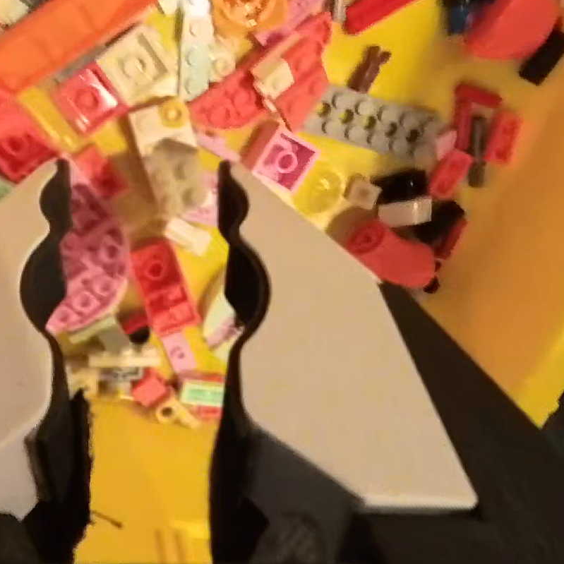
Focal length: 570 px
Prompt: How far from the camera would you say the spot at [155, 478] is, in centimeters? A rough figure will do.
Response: 18

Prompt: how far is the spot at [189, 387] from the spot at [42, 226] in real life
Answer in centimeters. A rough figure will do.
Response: 11

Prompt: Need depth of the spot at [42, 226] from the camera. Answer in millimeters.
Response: 98

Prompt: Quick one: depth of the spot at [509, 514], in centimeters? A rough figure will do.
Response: 7

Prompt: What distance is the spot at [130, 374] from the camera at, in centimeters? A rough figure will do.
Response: 19

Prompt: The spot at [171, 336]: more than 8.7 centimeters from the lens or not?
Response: yes

